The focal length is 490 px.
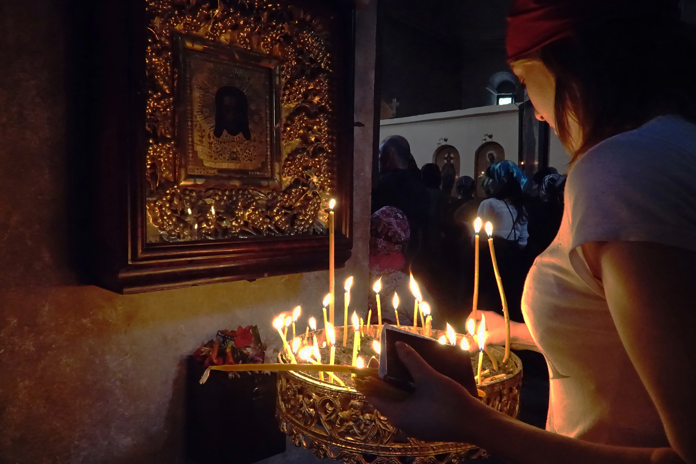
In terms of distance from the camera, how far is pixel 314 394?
943 millimetres

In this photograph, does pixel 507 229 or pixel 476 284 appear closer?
pixel 476 284

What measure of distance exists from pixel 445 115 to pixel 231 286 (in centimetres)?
1132

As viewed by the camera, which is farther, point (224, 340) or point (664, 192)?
point (224, 340)

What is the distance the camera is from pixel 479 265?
3.61 meters

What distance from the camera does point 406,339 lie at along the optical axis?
90cm

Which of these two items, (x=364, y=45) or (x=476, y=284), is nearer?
(x=476, y=284)

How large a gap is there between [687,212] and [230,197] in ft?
4.13

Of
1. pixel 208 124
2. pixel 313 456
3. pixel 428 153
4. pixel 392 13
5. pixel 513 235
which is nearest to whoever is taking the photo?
pixel 208 124

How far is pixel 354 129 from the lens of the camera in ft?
6.91

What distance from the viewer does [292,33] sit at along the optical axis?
1.71 meters

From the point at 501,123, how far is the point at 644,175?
11461 millimetres

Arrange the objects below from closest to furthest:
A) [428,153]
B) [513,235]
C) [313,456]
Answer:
[313,456] < [513,235] < [428,153]

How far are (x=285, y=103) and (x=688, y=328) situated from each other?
1.42 metres

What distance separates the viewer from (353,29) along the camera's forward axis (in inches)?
74.0

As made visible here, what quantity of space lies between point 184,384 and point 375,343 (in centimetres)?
84

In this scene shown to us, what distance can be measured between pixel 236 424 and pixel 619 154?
1487mm

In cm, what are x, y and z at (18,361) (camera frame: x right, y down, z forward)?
(-88, 35, 132)

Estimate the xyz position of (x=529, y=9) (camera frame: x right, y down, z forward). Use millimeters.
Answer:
(332, -407, 901)

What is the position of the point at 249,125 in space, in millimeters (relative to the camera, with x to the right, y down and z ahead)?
(-325, -351, 1629)

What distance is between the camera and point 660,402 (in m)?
0.63

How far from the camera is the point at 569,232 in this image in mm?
788

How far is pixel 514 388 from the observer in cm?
102
